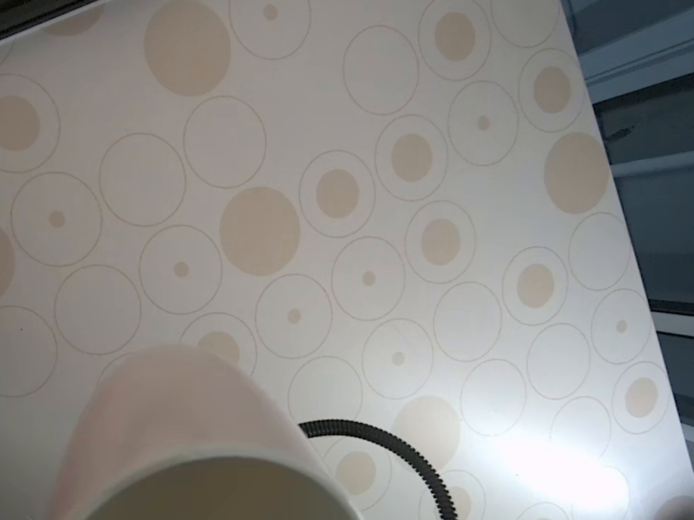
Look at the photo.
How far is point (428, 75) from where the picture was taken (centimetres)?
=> 70.0 centimetres
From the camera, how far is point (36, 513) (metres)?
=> 0.483 metres
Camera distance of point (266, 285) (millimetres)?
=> 605 millimetres
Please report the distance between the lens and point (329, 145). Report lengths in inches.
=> 25.3 inches
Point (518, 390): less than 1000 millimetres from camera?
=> Yes
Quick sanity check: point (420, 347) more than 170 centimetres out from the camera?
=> No
